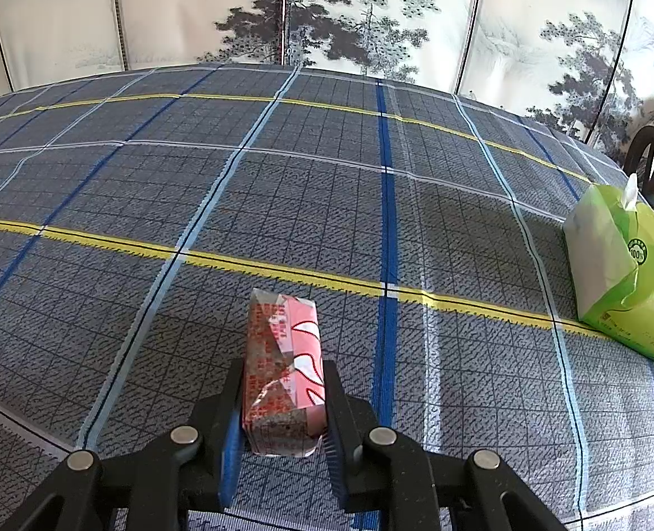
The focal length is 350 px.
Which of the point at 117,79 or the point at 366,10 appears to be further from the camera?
the point at 366,10

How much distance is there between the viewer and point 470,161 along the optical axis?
0.271 m

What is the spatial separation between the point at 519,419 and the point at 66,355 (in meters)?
0.200

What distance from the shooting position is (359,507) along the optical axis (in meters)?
0.065

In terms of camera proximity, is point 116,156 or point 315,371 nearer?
point 315,371

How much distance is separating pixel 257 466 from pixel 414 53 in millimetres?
961

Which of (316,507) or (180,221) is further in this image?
(180,221)

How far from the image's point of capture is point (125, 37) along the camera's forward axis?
71.7cm

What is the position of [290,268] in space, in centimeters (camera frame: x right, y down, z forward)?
(-1.8, 0.1, 16.5)

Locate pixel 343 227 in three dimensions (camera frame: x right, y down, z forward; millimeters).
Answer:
(9, -21, 190)

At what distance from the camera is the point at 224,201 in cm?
19.3

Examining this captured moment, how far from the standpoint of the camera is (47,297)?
131 mm

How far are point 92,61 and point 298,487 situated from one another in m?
1.192

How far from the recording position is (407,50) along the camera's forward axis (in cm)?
77.0

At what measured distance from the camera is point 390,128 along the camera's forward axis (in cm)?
29.0

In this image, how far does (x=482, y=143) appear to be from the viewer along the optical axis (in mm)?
305

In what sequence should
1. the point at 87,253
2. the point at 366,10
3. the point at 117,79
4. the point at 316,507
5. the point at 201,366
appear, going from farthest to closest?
the point at 366,10 → the point at 117,79 → the point at 87,253 → the point at 201,366 → the point at 316,507

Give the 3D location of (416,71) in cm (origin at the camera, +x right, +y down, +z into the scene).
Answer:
(25.8, -52.7, 81.5)

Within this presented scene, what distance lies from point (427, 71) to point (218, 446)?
39.12 inches

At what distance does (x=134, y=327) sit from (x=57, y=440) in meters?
0.061

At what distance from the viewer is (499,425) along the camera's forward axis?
0.120 metres

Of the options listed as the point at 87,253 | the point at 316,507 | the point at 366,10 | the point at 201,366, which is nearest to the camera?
the point at 316,507

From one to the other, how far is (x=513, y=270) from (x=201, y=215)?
18.5cm
